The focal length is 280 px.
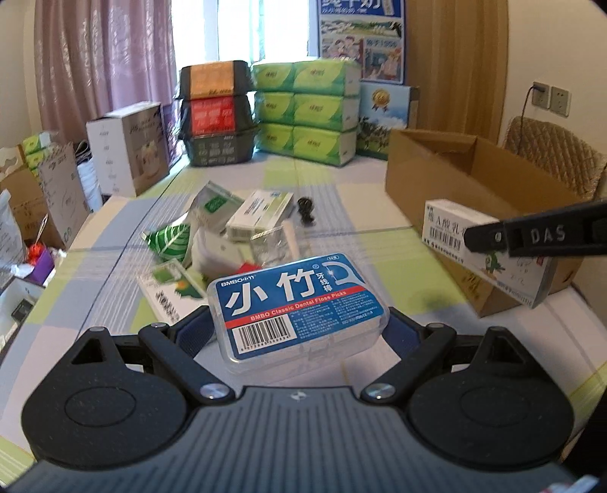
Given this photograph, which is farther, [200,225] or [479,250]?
[200,225]

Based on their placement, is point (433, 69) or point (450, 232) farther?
point (433, 69)

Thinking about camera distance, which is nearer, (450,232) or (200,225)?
(450,232)

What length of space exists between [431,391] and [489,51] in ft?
3.743

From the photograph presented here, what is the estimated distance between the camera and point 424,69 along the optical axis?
695mm

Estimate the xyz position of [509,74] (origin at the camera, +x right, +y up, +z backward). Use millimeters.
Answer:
(798, 633, -702)

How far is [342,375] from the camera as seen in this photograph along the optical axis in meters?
0.229

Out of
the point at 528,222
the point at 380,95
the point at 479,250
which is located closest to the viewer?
the point at 528,222

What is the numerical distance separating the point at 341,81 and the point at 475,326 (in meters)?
0.532

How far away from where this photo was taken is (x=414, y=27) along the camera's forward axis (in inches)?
24.25

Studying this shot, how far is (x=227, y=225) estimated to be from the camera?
15.72 inches

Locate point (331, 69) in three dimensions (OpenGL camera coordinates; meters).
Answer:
(0.072, 0.377, -0.535)

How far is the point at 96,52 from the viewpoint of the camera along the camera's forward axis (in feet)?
3.330

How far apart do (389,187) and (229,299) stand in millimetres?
457

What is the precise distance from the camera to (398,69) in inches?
23.40

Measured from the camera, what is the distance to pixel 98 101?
1.165 m

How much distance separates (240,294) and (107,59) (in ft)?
5.742

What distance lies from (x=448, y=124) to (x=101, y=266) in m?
1.027

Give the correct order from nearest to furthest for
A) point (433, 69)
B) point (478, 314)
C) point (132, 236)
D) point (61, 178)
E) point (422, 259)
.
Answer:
point (478, 314) → point (422, 259) → point (132, 236) → point (433, 69) → point (61, 178)

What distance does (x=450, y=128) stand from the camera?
821 mm

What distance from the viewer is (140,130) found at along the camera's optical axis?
0.503 metres

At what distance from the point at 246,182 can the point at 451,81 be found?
2.456 feet

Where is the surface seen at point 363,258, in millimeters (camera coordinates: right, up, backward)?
(87, -22, -372)
